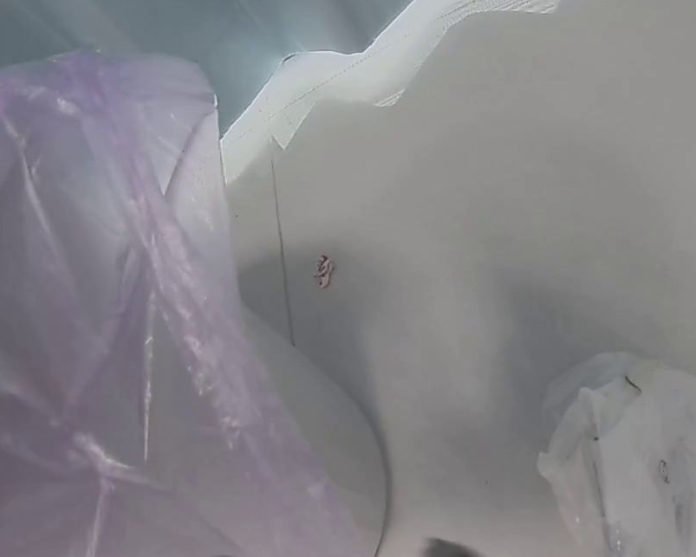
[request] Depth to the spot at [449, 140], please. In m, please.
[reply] ~0.361 m.
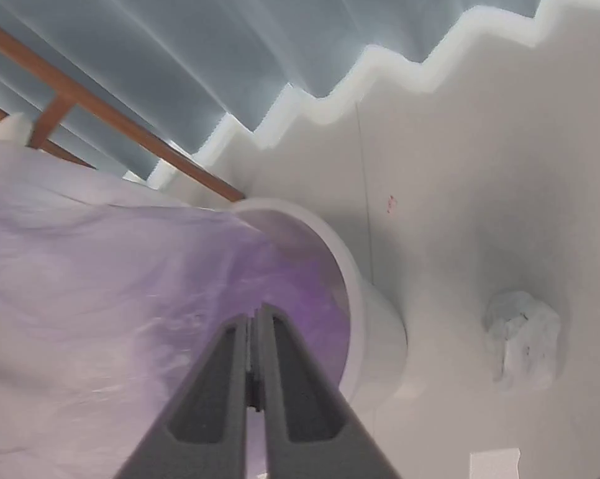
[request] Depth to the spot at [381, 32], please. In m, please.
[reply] ~0.502 m.
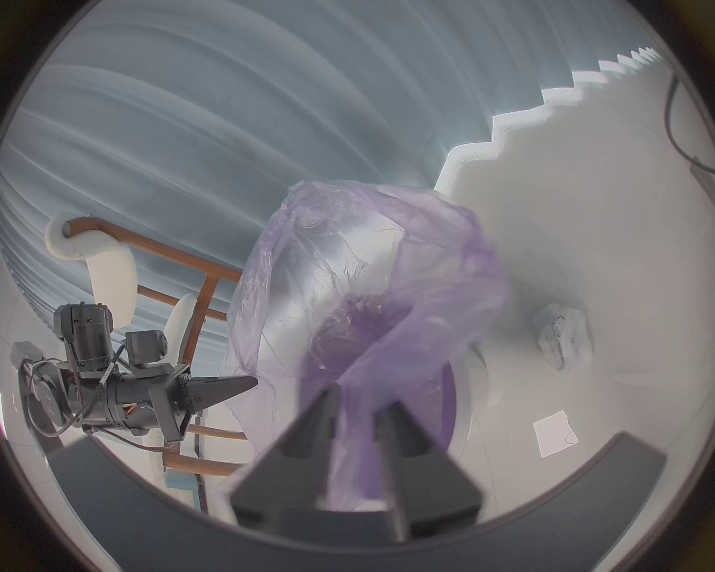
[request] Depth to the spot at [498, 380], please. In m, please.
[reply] ~0.259 m.
